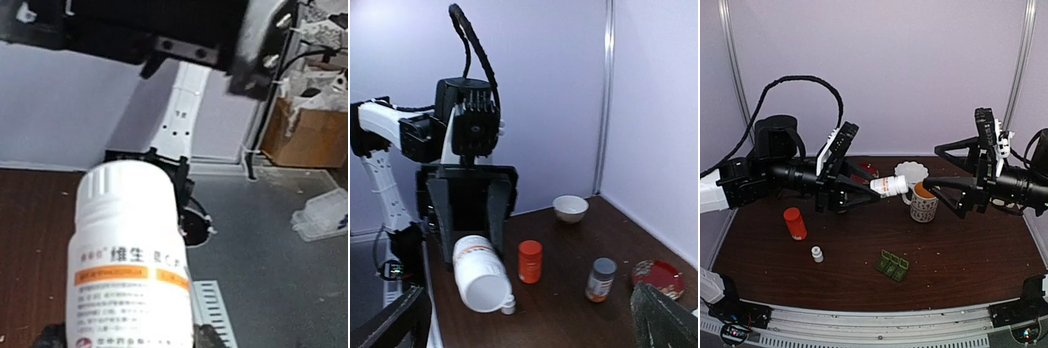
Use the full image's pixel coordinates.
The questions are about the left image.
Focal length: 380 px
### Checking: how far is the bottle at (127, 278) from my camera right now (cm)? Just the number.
8.3

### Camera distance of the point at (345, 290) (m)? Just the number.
0.602

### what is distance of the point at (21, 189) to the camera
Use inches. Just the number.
25.4

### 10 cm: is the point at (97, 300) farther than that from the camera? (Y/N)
N

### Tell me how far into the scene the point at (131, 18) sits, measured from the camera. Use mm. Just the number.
192

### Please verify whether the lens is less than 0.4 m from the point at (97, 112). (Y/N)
N

